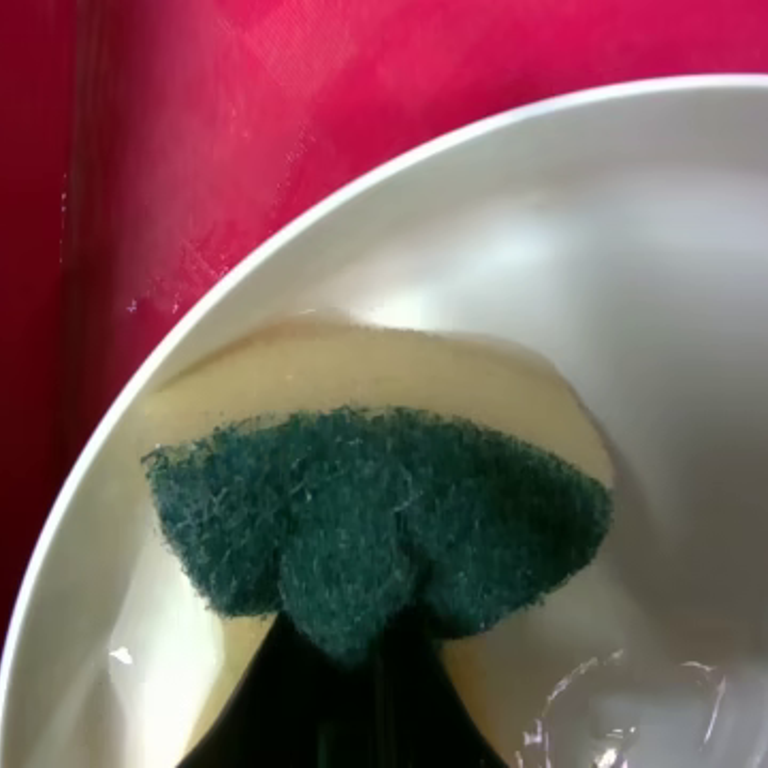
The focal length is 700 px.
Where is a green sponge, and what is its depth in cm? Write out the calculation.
Location: (353, 515)
Edges: (186, 571), (579, 471)
Span in pixels = √((579 − 186)² + (571 − 471)²) = 406 px
Actual span ≈ 5.2 cm
Depth = focal length × actual span / span in pixels = 700 × 5.2 / 406 = 9.0 cm
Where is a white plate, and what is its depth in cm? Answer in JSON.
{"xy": [741, 237], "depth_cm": 9.8}
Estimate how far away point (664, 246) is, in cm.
9.8
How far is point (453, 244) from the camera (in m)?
0.096
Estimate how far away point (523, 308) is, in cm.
9.8
